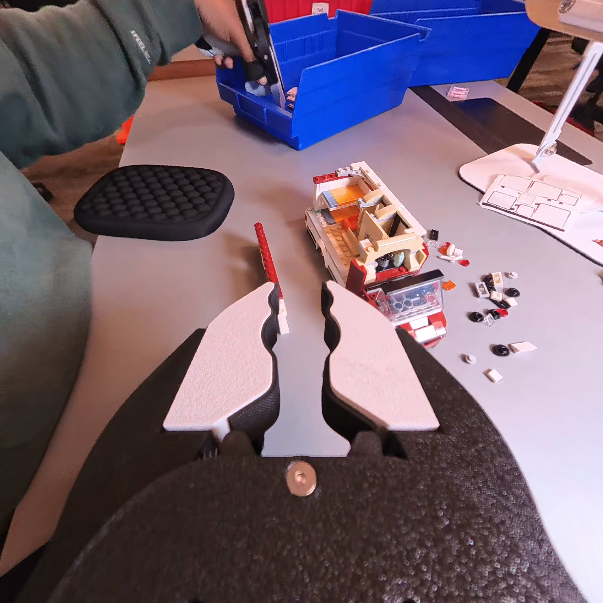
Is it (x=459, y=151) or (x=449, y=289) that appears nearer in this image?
(x=449, y=289)

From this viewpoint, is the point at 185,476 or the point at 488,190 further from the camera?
the point at 488,190

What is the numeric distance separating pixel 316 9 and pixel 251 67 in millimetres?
422

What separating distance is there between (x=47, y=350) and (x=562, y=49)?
5028mm

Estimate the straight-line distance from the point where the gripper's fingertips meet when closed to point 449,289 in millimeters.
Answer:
184

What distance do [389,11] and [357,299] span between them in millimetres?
827

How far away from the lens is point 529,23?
480 millimetres

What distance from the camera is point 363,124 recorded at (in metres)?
0.452

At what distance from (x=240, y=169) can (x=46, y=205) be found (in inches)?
9.06

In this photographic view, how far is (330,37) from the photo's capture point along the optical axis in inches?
20.19

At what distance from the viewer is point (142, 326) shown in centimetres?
23.4

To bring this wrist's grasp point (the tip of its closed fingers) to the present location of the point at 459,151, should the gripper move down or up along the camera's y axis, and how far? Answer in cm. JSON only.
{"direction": "up", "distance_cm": 22.7}

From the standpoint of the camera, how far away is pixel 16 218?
21.4 centimetres

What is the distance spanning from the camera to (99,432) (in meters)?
0.186

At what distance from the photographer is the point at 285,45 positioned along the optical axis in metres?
0.469

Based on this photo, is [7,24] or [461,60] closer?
[7,24]

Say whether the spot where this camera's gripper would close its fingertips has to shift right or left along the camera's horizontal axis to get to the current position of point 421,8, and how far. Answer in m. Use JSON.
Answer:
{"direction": "right", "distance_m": 0.278}

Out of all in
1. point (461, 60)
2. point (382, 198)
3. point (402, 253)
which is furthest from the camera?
point (461, 60)

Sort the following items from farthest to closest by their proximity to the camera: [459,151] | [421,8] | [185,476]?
[421,8] > [459,151] > [185,476]

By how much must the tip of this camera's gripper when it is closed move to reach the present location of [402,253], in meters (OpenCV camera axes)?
(0.083, -0.031, 0.064)

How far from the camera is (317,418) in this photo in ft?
0.625

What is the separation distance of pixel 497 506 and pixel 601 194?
1.544 ft

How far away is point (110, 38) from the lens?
0.298 metres

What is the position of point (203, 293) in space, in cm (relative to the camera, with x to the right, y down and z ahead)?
(-9.8, -0.8, 25.4)

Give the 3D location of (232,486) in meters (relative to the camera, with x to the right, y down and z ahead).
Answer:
(-0.013, 0.035, 0.048)

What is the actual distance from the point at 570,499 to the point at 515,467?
0.189 m

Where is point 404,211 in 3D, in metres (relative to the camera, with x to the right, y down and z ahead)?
(0.088, -0.077, 0.217)
